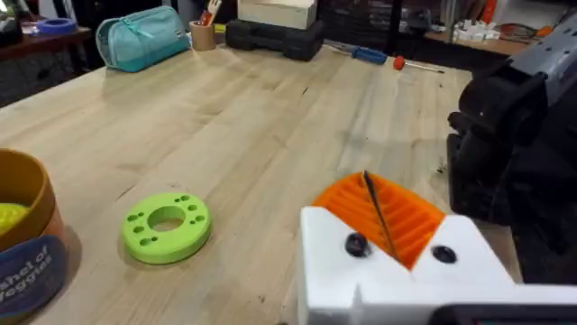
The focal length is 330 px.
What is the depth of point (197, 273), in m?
0.314
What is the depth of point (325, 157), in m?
0.484
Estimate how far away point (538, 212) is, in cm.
136.1
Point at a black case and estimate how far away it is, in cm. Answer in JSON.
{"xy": [274, 33], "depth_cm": 81.8}
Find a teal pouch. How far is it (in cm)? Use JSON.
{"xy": [140, 38], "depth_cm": 67.7}
